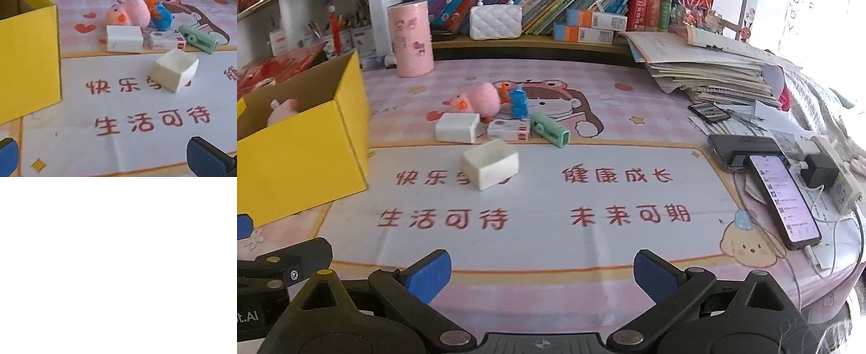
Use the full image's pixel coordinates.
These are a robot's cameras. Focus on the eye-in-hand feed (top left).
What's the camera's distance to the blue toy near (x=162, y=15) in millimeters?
438 millimeters
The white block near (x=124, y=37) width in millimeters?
52 millimeters
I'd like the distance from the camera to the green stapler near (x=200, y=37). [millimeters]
408 millimeters
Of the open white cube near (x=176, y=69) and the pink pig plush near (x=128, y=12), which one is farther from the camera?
the pink pig plush
